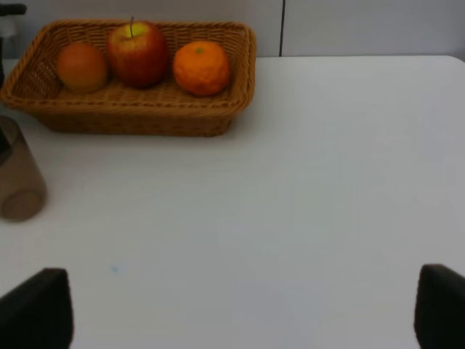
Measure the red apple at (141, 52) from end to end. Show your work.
Physical size ≈ 8.0 cm
Edges: (110, 64), (166, 43)
Size in the image = sqrt((166 - 110)^2 + (64 - 43)^2) = 60 px
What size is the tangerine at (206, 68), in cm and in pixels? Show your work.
Physical size ≈ 7.5 cm
Edges: (173, 68), (229, 68)
Size in the image = 229 - 173 = 56 px
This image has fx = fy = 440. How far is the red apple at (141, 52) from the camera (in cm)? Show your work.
Depth = focal length * physical size / size in the image = 440 * 8.0 / 60 = 58.7 cm
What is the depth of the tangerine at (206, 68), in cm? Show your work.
Depth = focal length * physical size / size in the image = 440 * 7.5 / 56 = 58.9 cm
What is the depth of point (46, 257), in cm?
44.5
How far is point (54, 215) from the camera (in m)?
0.479
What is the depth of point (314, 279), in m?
0.431
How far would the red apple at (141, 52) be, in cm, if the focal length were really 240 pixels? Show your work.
Depth = focal length * physical size / size in the image = 240 * 8.0 / 60 = 32.0 cm
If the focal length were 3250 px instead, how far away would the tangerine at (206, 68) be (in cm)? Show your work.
Depth = focal length * physical size / size in the image = 3250 * 7.5 / 56 = 435.3 cm
